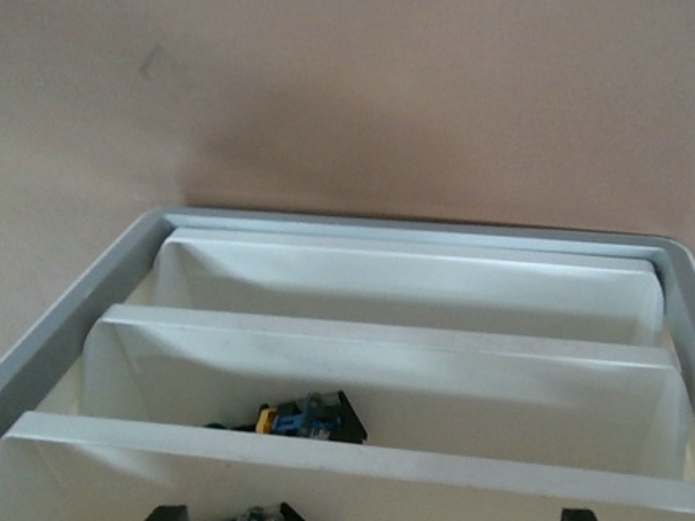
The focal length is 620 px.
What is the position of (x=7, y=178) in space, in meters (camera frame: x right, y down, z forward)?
(-0.194, -0.046, 0.383)

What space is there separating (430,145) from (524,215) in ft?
0.196

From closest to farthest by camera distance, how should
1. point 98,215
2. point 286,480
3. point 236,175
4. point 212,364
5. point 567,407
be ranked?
point 286,480, point 567,407, point 212,364, point 236,175, point 98,215

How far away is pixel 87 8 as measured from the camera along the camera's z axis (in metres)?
0.312

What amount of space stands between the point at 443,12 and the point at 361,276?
0.433ft

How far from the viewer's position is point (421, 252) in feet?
1.022

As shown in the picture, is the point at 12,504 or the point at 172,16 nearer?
the point at 12,504

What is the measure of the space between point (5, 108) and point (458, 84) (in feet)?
0.791

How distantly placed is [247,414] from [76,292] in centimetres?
9.6

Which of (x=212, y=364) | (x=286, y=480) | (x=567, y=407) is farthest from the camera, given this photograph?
(x=212, y=364)

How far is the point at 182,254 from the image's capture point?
34.1 cm

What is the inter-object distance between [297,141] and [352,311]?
93 mm

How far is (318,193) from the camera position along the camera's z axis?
1.103ft

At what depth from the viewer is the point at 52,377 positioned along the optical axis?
0.261 meters

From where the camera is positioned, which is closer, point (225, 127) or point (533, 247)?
point (533, 247)

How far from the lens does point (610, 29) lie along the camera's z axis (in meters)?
0.255

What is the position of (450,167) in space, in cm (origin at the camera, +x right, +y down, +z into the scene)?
(5.1, -4.6, 30.8)

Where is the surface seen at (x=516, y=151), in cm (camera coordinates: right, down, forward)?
(8.1, -5.2, 29.5)

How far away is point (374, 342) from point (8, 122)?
0.796 ft

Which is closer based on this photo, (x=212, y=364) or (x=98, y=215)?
(x=212, y=364)

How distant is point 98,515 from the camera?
256 millimetres

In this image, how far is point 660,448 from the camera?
24.1 centimetres

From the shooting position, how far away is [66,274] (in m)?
0.416
